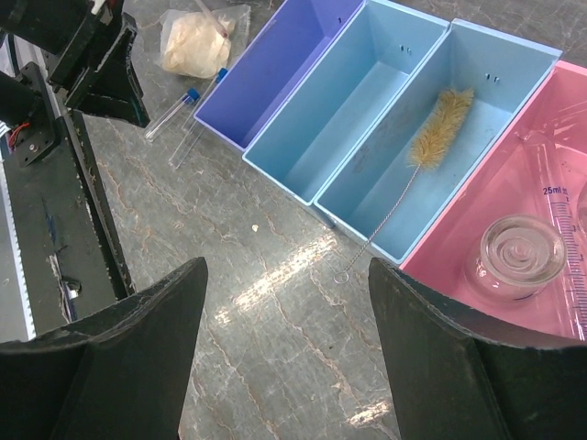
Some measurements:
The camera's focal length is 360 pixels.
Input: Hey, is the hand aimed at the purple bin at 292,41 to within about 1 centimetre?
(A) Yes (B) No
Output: B
